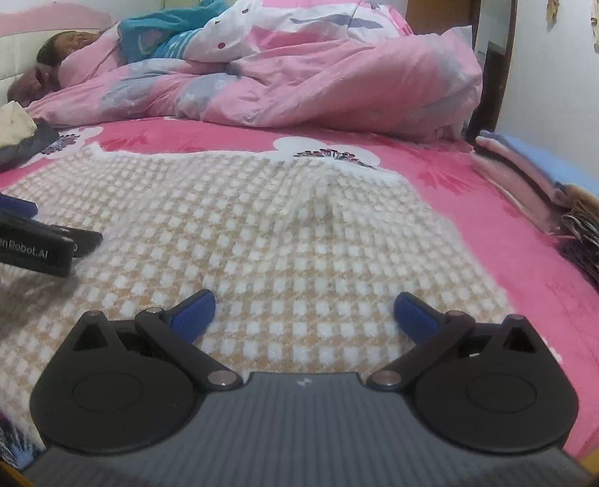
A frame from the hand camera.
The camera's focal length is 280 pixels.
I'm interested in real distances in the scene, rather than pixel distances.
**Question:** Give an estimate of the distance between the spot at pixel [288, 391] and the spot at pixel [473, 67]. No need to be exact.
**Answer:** 89 centimetres

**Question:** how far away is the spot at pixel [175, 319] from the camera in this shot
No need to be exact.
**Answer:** 9 centimetres

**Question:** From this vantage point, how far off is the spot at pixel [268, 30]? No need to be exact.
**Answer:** 60 centimetres

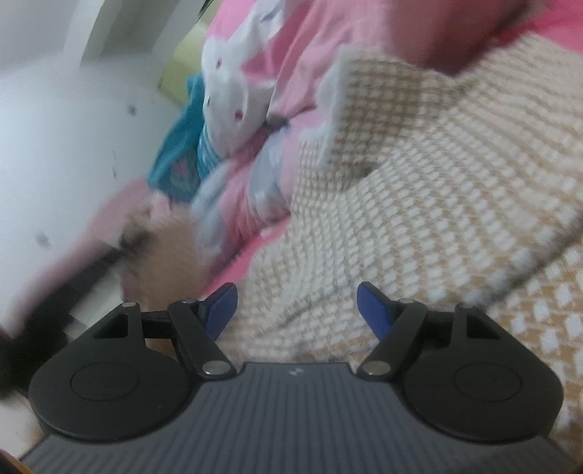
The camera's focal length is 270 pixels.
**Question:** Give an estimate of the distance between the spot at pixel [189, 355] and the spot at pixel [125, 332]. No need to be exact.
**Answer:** 3 centimetres

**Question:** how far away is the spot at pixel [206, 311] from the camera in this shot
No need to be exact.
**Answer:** 9 centimetres

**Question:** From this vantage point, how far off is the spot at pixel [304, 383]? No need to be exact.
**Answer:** 5 centimetres

